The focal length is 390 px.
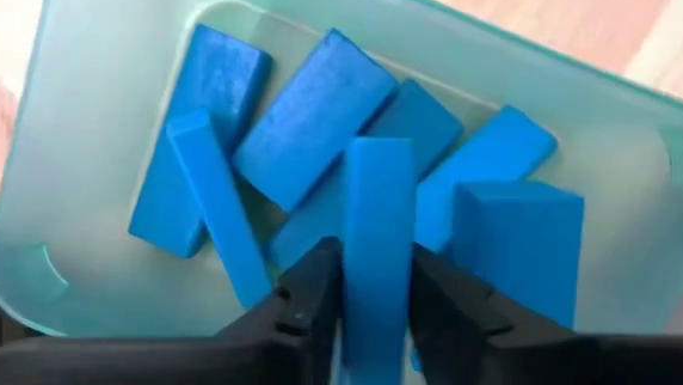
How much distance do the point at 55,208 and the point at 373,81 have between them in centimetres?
11.6

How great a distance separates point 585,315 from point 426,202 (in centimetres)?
9.7

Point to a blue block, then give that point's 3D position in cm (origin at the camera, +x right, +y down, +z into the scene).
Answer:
(377, 213), at (0.8, 0.4, 8.1)

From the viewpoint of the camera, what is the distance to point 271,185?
0.14 m

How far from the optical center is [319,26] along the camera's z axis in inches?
6.21

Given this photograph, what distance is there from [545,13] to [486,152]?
6.0 centimetres

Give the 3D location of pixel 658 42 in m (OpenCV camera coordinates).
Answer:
(0.125, -0.059, 0.154)

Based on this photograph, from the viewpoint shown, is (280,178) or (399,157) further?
(280,178)

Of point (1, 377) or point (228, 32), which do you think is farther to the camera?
point (228, 32)

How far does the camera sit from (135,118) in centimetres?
16.8

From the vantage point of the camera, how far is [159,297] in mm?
170

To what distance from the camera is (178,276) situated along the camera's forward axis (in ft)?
0.57

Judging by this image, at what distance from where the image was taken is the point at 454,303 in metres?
0.07

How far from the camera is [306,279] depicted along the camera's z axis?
79 millimetres

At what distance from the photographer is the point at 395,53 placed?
6.25 inches

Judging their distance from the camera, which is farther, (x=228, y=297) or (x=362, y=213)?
(x=228, y=297)

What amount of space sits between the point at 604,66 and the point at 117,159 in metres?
0.21

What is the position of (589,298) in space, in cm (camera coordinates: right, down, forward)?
(11.1, 4.8, 17.5)

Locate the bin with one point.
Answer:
(88, 116)
